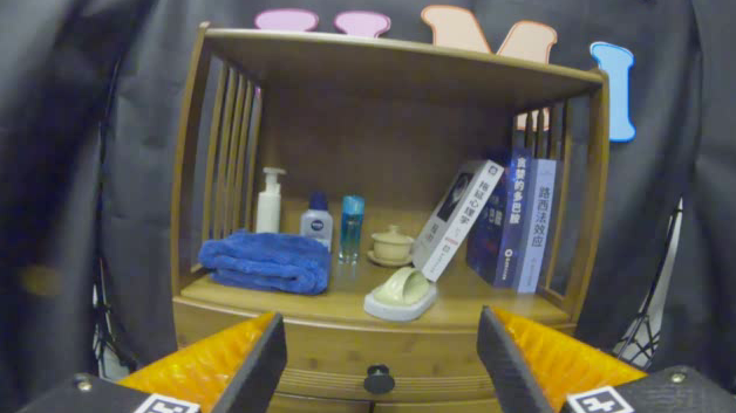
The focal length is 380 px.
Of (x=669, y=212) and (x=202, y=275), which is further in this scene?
(x=669, y=212)

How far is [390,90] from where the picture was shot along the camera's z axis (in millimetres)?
691

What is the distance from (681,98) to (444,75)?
0.926m

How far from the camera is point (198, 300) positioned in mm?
459

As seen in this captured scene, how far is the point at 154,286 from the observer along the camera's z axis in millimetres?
817

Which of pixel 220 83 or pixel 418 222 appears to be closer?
pixel 220 83

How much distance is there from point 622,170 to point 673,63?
18.87 inches

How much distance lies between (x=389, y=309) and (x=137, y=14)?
3.078 feet

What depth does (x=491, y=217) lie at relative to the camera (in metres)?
0.683

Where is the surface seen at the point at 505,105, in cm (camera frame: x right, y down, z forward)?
(27.5, -22.7, 70.7)

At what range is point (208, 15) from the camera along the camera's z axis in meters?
0.789

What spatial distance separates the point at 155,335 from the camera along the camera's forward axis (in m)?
0.841

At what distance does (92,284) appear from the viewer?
72.1 cm

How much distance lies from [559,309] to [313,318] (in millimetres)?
361

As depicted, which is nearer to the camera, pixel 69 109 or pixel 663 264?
pixel 69 109

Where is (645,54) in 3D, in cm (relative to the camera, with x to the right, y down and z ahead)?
(84.3, -50.7, 85.1)

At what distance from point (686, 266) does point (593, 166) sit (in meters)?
0.937

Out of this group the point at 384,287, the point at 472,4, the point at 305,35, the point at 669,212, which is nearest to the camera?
the point at 305,35

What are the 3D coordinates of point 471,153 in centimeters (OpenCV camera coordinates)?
(22.6, -12.9, 80.8)

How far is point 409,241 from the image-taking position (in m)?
0.715

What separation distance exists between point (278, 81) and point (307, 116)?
12.4 cm

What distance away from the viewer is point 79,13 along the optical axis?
53.9 cm

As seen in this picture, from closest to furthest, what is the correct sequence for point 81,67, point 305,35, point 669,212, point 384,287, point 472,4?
point 305,35, point 384,287, point 81,67, point 472,4, point 669,212
